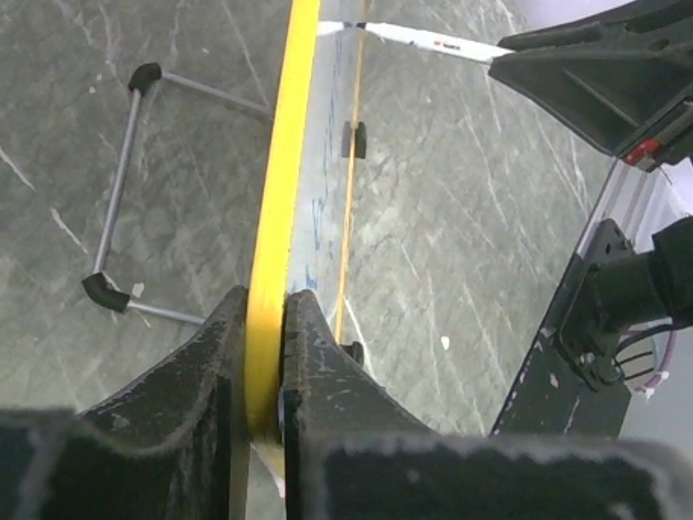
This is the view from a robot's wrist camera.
Tell which is farther away: the surface at (654,419) or the surface at (288,126). the surface at (654,419)
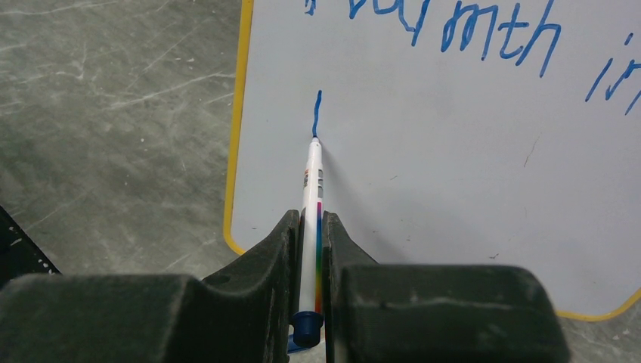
Tell which is farther away: the surface at (376,83) or the surface at (110,252). the surface at (110,252)
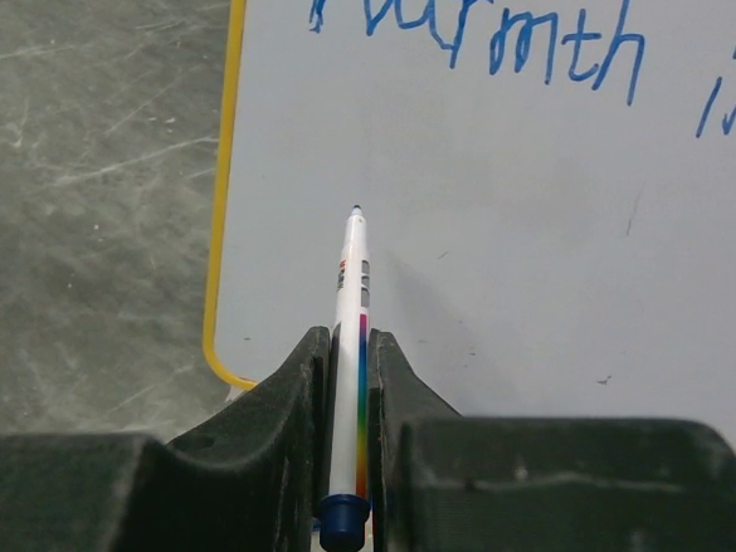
Tell which is farther away: the surface at (389,103) or the surface at (137,138). the surface at (137,138)
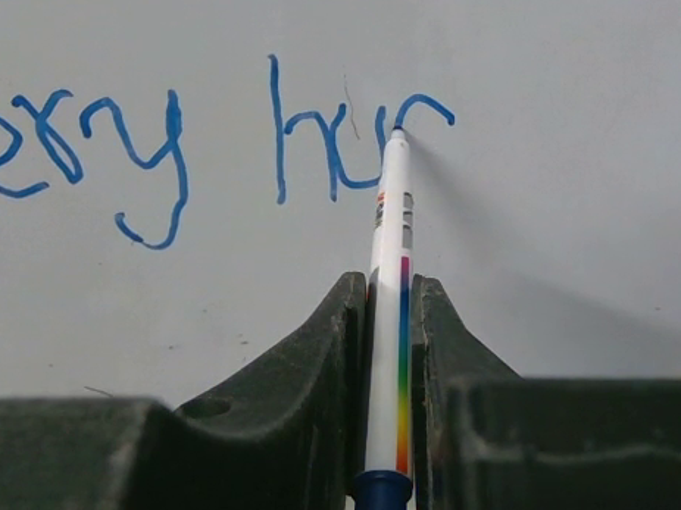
Tell which is farther away: the surface at (468,219) or the surface at (562,9). the surface at (468,219)
